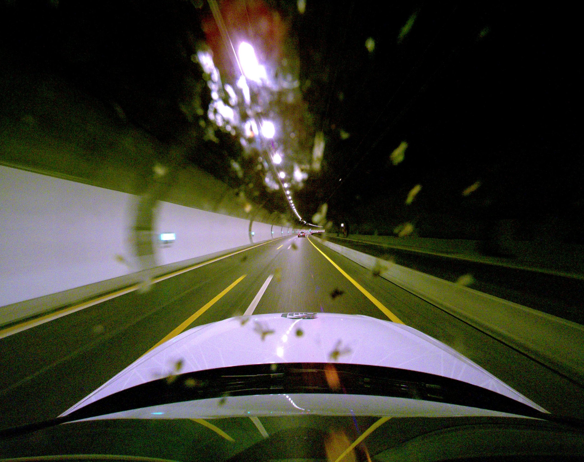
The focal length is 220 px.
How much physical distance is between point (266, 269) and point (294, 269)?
3.86 ft

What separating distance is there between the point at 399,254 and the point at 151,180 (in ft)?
45.3

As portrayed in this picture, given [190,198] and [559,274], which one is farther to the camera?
[190,198]

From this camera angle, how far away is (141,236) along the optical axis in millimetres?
9174

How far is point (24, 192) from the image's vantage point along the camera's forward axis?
17.0 ft

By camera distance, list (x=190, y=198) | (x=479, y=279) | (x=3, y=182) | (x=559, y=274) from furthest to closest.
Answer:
(x=190, y=198), (x=559, y=274), (x=479, y=279), (x=3, y=182)

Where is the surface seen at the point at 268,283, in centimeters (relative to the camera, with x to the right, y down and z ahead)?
(-82, 159, 657)

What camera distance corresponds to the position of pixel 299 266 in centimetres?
955

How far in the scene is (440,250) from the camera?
47.4 ft

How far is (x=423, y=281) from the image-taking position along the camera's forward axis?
15.6 feet

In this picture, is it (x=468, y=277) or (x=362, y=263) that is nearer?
(x=468, y=277)

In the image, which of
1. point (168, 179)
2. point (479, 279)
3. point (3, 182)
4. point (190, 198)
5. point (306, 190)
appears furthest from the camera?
point (306, 190)

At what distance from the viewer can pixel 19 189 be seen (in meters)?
5.10

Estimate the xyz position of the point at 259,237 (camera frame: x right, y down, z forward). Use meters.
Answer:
(-5.91, 1.19, 35.12)

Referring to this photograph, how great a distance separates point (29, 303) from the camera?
476cm

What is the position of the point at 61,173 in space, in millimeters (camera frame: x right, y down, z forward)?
(-6252, -1480, 5818)

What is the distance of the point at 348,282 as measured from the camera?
6544mm

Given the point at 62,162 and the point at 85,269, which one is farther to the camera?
the point at 85,269

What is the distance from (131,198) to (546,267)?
51.2ft

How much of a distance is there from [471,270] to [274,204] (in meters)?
30.0

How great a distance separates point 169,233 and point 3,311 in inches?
274

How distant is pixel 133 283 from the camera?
6.51 m

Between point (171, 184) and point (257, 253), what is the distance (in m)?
6.95
